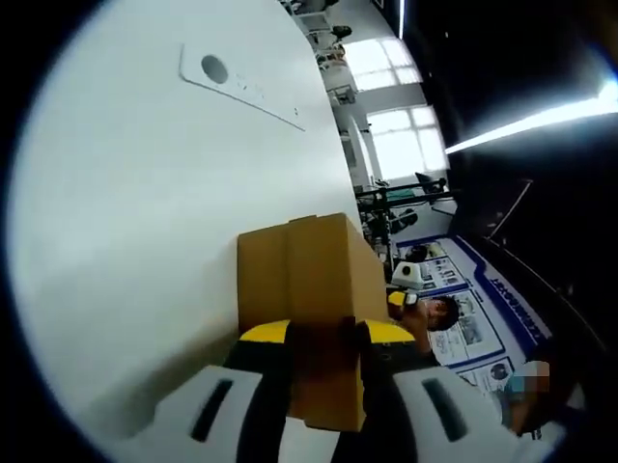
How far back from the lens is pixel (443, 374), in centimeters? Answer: About 5.3 centimeters from the camera.
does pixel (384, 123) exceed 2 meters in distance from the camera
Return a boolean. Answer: True
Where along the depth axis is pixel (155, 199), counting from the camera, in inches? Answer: The camera is 3.4 inches from pixel (155, 199).
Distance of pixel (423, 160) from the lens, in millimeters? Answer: Close to 4488 millimeters.
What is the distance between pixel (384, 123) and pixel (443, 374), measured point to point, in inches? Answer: Approximately 212.1 inches.
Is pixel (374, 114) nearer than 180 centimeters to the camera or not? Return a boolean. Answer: False
